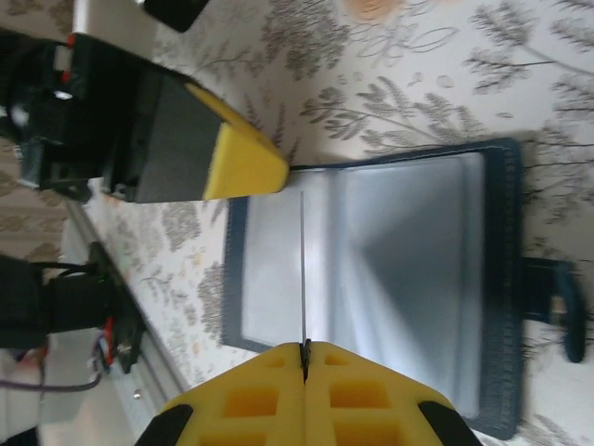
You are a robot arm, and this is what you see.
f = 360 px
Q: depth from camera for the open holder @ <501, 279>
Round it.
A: about 13 centimetres
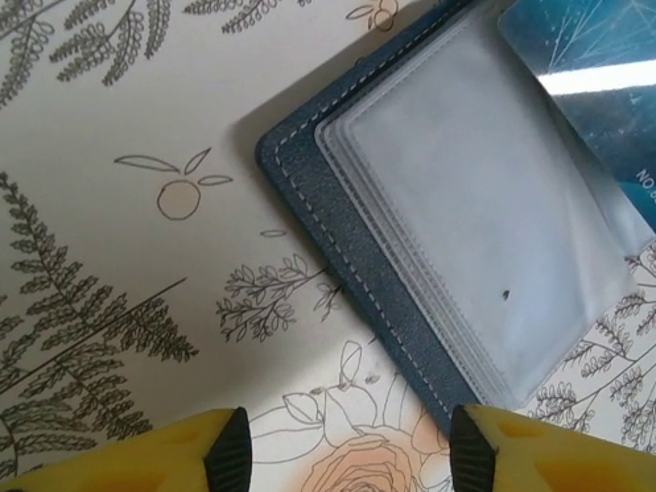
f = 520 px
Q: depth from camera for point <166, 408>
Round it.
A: about 11 centimetres
